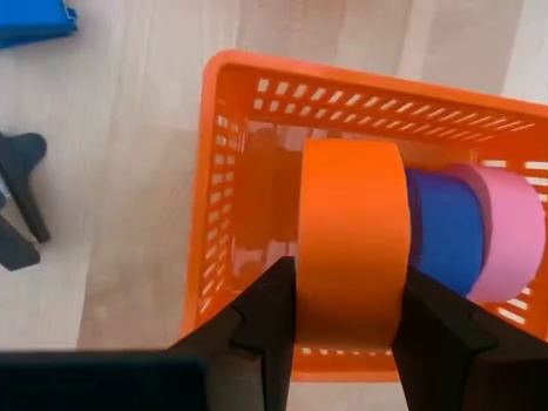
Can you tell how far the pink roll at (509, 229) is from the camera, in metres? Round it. Somewhere near 0.14 metres.
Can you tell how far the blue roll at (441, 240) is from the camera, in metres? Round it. Somewhere near 0.14 metres.
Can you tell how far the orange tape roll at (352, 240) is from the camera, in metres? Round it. Somewhere near 0.08 metres.
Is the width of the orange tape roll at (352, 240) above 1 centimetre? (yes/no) Yes
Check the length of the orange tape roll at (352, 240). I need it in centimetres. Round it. Best guess, 5 centimetres.
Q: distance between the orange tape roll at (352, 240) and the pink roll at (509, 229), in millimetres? About 89 millimetres apart.
